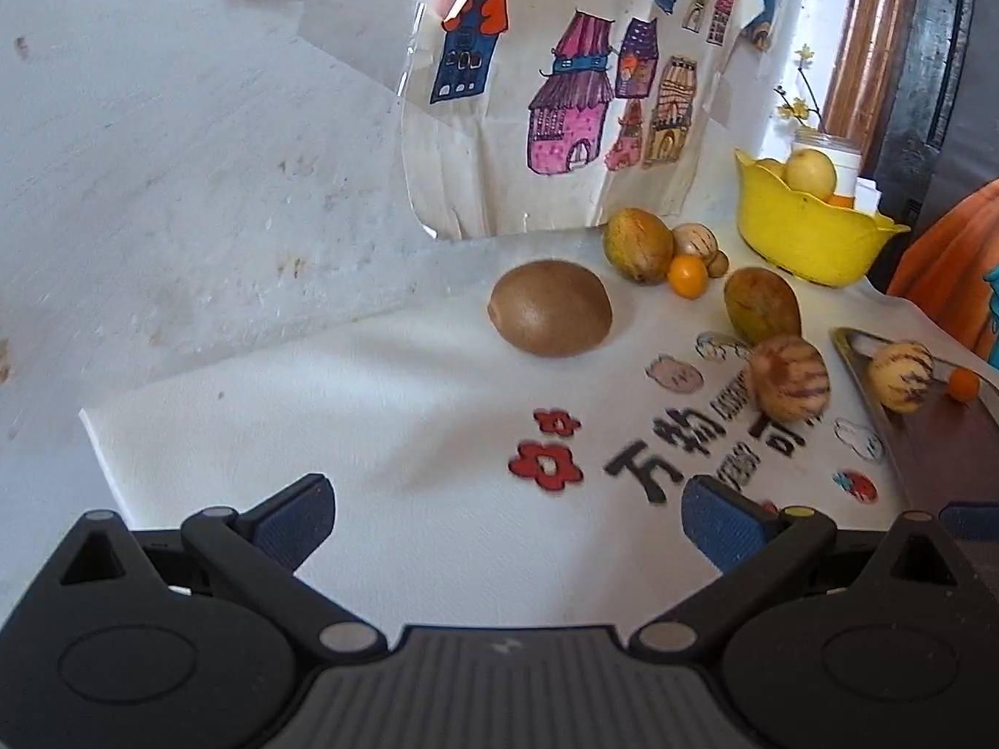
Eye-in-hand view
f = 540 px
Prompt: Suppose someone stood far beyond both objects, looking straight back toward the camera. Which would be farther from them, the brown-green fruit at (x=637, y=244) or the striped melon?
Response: the striped melon

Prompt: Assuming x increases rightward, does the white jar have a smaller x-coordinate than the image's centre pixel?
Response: no

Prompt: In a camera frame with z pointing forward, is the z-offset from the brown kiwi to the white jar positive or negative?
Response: positive

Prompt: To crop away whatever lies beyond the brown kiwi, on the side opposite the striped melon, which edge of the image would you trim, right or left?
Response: left

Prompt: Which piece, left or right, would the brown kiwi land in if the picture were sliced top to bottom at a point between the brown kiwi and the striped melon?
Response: left

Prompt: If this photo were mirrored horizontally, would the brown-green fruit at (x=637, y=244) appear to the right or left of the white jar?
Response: right

